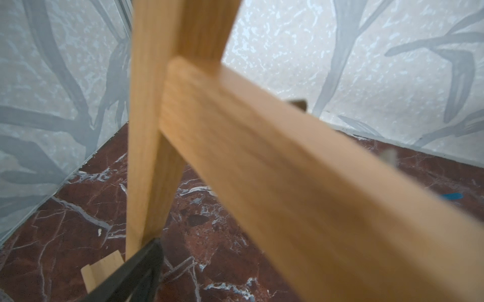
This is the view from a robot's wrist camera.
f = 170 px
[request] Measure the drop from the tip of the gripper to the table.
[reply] Around 0.128 metres
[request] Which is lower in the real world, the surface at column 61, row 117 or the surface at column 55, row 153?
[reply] The surface at column 55, row 153
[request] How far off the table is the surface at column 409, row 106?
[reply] Around 0.053 metres
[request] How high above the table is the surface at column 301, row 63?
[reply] Around 0.086 metres
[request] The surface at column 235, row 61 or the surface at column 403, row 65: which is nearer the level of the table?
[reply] The surface at column 235, row 61
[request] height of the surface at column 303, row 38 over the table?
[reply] Around 0.122 metres
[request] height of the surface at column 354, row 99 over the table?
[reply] Around 0.044 metres
